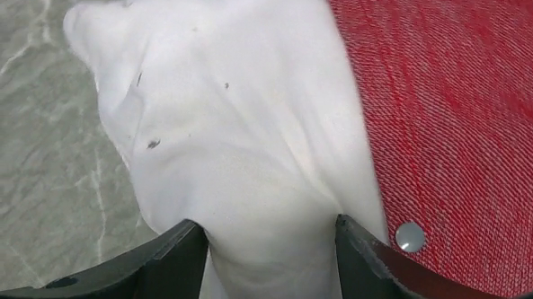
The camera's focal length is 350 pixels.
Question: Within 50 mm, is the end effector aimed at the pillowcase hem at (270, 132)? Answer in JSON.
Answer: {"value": true}

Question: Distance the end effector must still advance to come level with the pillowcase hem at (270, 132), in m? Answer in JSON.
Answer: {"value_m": 0.027}

